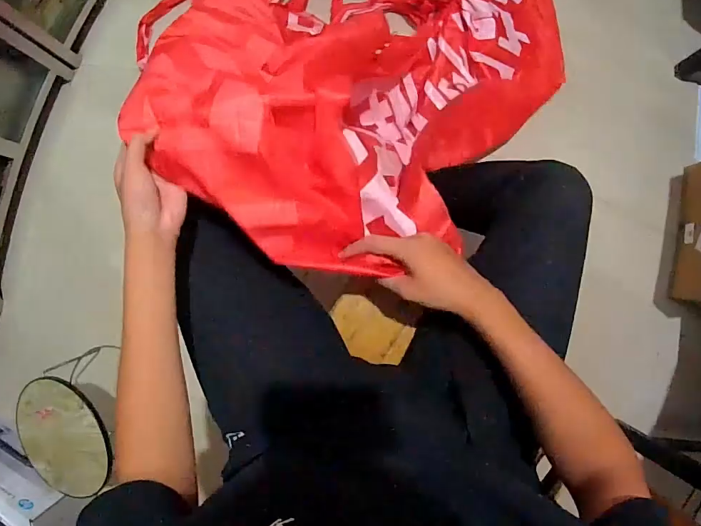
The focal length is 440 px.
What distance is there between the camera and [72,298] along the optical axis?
35.06 inches

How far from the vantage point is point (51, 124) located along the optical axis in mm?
984

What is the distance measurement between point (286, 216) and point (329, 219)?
50mm

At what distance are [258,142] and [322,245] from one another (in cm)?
14.5

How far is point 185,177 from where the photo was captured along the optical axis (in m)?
0.416

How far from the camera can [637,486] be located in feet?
0.875

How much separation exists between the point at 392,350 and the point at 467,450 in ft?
0.604

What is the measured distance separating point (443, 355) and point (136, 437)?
32.6 centimetres

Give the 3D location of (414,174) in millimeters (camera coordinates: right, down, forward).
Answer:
(77, -108, 523)

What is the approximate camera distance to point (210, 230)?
507 millimetres

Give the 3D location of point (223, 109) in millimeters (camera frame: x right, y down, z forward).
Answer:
(-124, -150, 397)

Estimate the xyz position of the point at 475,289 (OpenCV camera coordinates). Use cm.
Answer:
(12.8, 2.6, 43.6)

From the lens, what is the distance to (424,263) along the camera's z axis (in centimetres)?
45.5

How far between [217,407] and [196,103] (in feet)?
1.099

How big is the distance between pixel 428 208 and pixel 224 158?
0.248 meters

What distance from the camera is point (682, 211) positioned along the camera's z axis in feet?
3.196

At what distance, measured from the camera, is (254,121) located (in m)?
0.399

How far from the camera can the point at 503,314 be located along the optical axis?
16.49 inches
